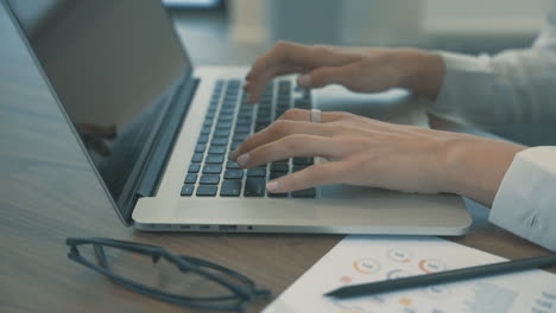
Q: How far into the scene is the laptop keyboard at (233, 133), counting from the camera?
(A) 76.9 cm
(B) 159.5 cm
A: (A)
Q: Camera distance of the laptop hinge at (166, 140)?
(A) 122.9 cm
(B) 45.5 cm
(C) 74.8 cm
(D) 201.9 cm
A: (C)
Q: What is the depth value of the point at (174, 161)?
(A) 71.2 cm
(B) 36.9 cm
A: (A)
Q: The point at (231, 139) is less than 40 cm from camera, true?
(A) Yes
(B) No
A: (B)
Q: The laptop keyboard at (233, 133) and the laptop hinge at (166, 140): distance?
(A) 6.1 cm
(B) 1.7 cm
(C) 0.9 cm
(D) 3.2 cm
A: (A)
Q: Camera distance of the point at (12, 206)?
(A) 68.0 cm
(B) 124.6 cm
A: (A)
